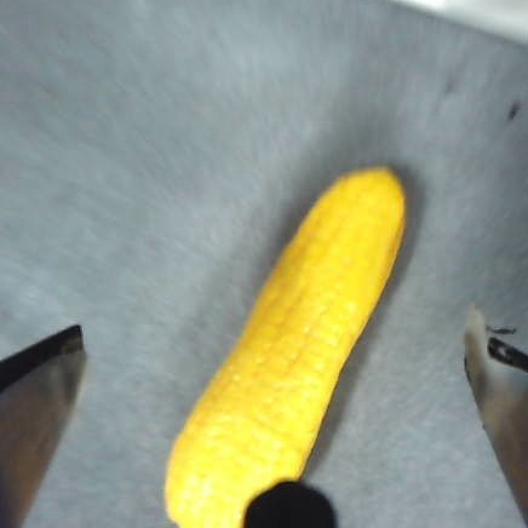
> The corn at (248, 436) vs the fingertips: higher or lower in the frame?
In the frame, the corn at (248, 436) appears lower than the fingertips.
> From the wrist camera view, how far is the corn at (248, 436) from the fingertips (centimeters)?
4.5 cm, roughly.
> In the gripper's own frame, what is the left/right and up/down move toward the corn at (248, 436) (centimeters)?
It's 0.9 cm to the left and 4.2 cm down in the gripper's frame.
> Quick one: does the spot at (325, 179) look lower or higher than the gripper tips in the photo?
In the photo, the spot at (325, 179) appears higher than the gripper tips.
